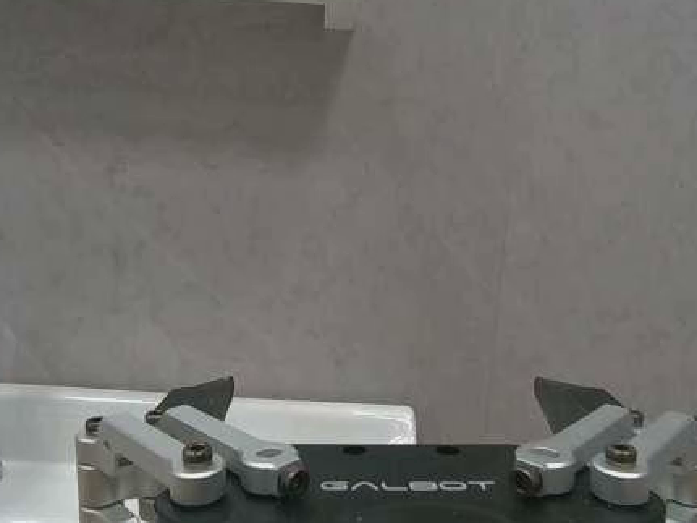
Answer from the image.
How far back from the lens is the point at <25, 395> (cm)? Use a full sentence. In this image, the depth of the point at <25, 395> is roughly 61.1 centimeters.
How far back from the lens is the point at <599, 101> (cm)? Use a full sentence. In this image, the depth of the point at <599, 101> is roughly 61.5 centimeters.
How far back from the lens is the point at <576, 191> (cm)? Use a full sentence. In this image, the depth of the point at <576, 191> is roughly 62.9 centimeters.
